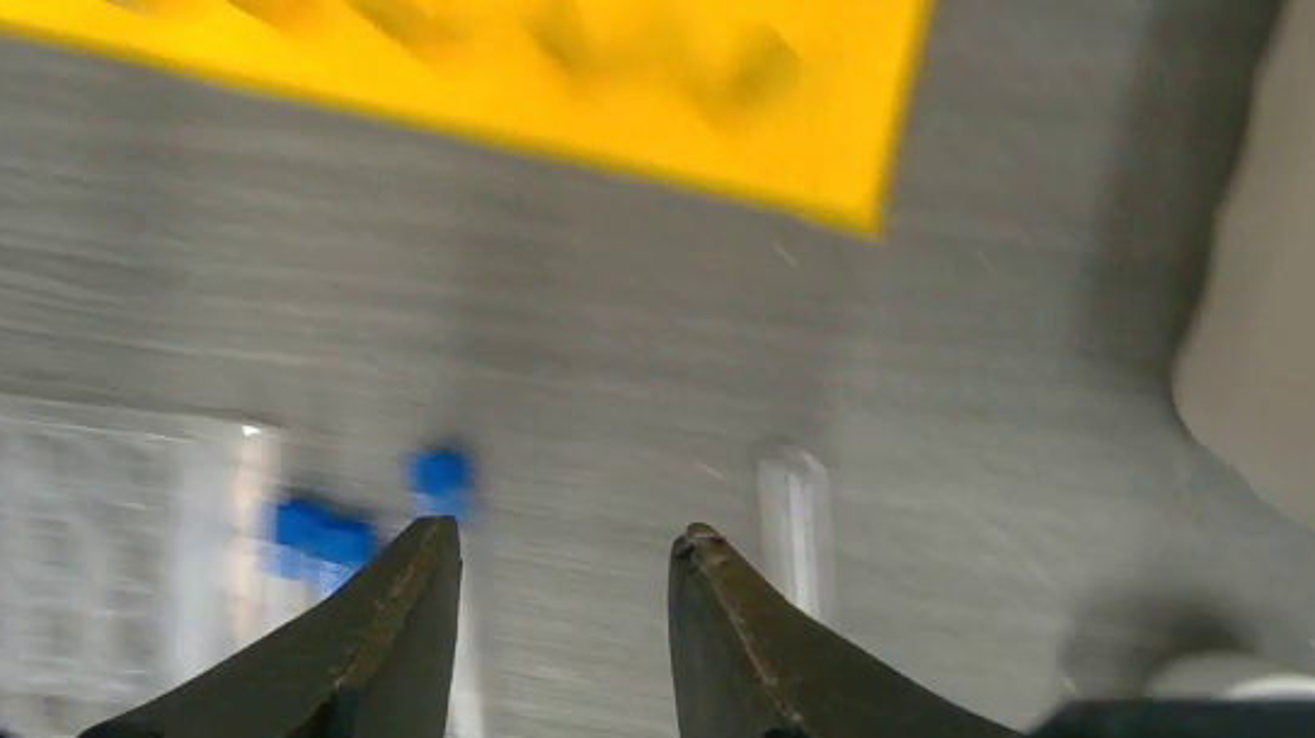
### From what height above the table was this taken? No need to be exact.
24 centimetres.

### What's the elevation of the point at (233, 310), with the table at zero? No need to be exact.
0 centimetres.

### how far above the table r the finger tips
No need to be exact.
10 centimetres.

